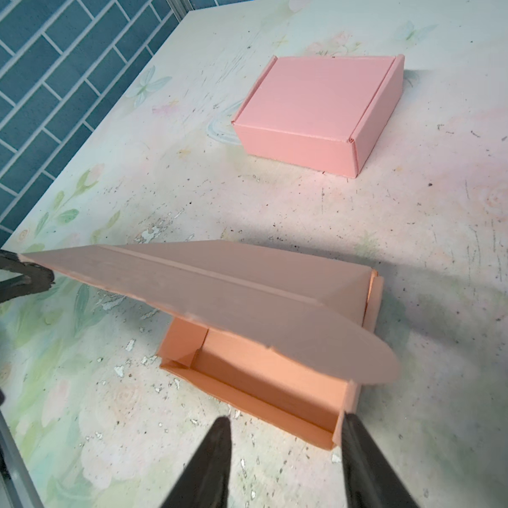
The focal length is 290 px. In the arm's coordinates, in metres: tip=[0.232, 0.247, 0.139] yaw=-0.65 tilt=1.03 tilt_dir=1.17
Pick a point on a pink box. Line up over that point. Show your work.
Pink box: at (315, 111)
Going straight down, the gripper lands at: (350, 434)
Offset right in the image: about 0.008 m (measured in the arm's xy plane; from this camera angle, the point appears left of the landing spot)
Offset up in the image: about 0.259 m
Image right, in the arm's axes = (cos(yaw), sin(yaw)) = (cos(-0.65), sin(-0.65)) = (0.796, -0.605)
Image up, in the arm's axes = (-sin(yaw), cos(yaw)) = (0.605, 0.796)
Move = offset right * image right + offset up * image up = 0.008 * (0.796, -0.605) + 0.259 * (0.605, 0.796) = (0.163, 0.201) m
Target = tip + move = (0.232, 0.247) + (0.163, 0.201) = (0.395, 0.448) m
Length of the move = sqrt(0.163^2 + 0.201^2) = 0.259 m
Lined up before moving (within 0.02 m)? 0.259 >= 0.02, so no
